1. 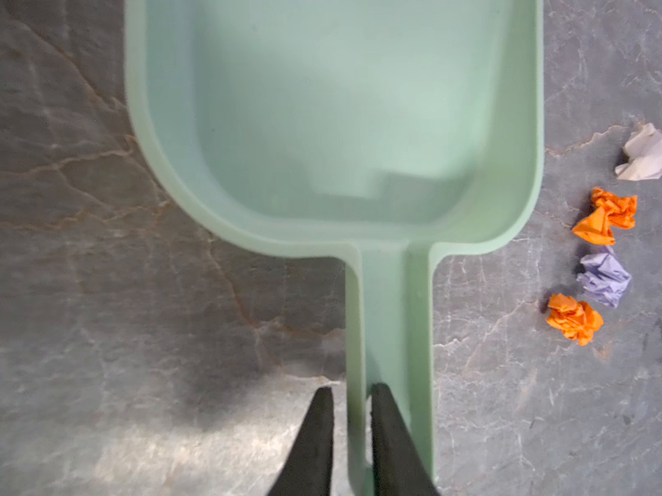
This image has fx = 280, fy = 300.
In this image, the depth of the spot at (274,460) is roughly 4.5 in.
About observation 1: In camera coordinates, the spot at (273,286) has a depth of 4.3 in.
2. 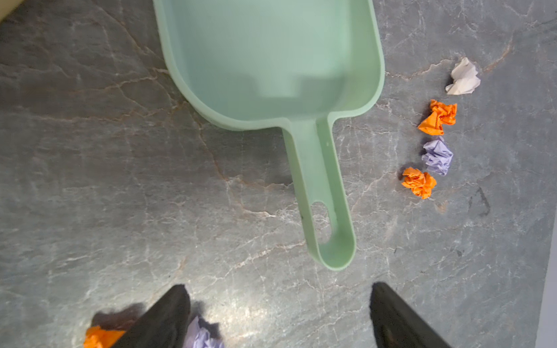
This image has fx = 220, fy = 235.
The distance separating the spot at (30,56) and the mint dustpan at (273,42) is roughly 5.0 in.
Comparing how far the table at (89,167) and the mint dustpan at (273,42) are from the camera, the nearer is the table.
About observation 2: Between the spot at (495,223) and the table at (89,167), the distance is 16.7 in.
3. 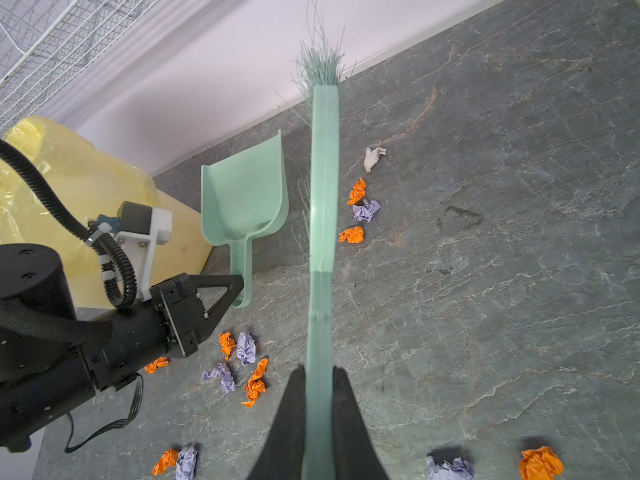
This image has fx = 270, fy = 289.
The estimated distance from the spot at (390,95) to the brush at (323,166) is 15.5 in.
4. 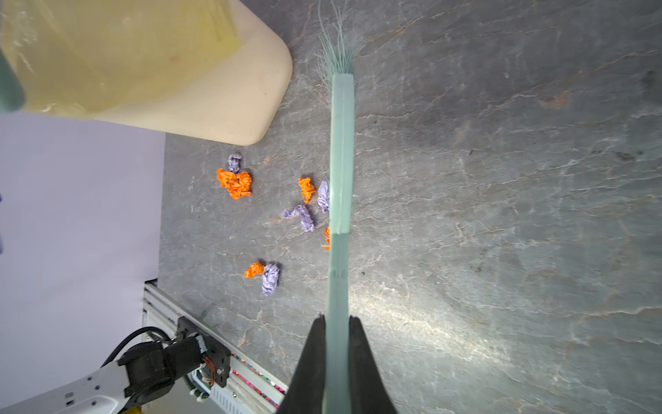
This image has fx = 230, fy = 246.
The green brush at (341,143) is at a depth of 3.9 in.
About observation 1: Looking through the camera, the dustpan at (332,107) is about 4.3 in away.
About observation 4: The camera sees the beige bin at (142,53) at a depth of 9.0 in.
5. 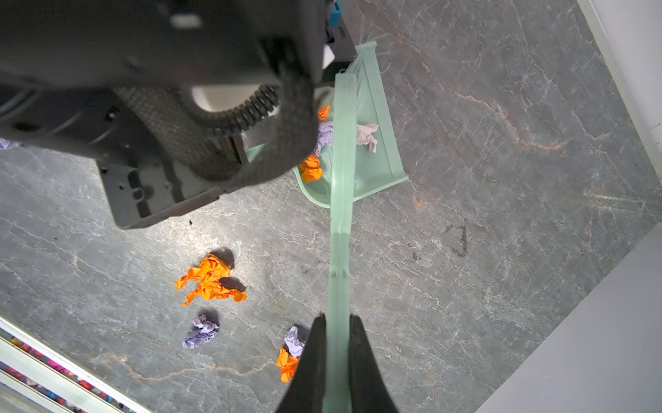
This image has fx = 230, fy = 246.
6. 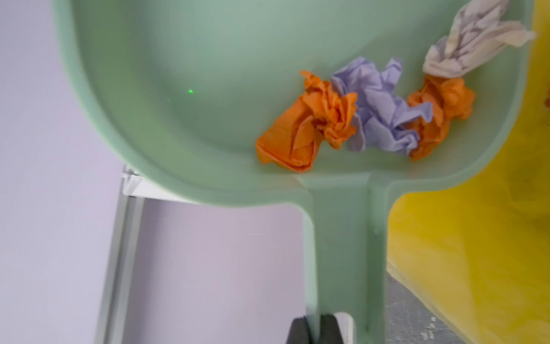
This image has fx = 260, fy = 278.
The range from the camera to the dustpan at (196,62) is 4.0 in.
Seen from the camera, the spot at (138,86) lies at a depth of 3.5 in.
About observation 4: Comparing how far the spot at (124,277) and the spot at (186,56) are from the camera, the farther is the spot at (124,277).
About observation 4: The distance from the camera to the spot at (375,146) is 11.9 in.
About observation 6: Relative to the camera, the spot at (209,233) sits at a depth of 18.0 in.
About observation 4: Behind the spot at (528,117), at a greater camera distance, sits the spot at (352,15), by 4.1 in.
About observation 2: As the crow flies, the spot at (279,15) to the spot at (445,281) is 11.9 in.
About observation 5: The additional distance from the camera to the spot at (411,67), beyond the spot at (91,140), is 7.0 in.
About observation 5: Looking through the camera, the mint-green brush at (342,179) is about 3.7 in away.
